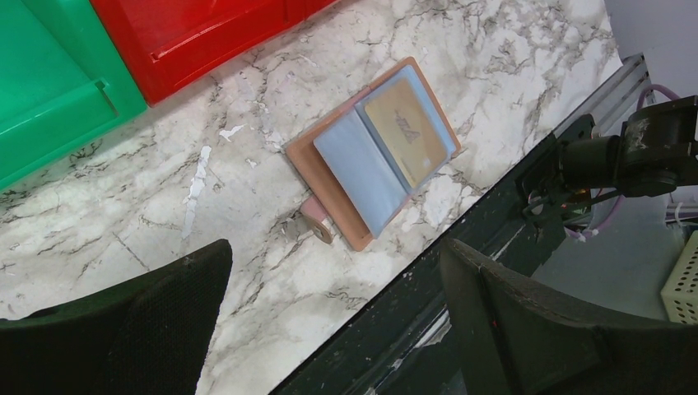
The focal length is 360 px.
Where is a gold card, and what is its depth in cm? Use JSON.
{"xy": [393, 109], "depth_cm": 31.1}
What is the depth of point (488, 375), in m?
0.099
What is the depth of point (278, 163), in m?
0.268
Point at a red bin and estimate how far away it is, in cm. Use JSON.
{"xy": [193, 37], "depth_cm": 19.5}
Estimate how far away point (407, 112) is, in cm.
31.9
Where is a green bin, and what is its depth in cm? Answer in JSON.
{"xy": [71, 96], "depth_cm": 16.8}
